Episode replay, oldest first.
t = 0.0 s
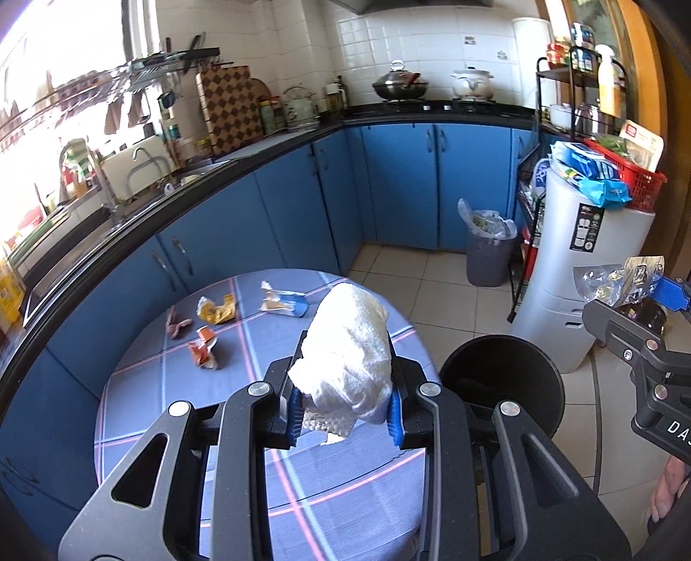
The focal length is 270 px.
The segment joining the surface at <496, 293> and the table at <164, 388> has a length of 133.9 cm.
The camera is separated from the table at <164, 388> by 33.0 cm.
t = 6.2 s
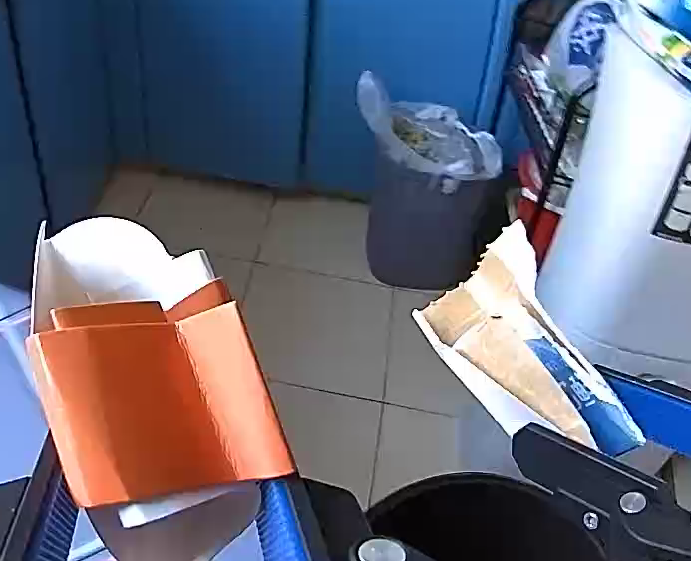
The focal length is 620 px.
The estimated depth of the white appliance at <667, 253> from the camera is 62.6 cm.
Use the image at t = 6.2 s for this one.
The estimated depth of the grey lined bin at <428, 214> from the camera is 116.9 cm.
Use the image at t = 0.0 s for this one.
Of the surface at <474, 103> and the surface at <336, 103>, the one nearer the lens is the surface at <474, 103>.
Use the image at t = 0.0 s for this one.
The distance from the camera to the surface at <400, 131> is 113.5 cm.
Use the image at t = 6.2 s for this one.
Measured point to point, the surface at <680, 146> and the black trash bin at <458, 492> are 40.5 cm apart.
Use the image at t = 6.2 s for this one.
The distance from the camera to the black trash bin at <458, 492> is 38.2 cm.
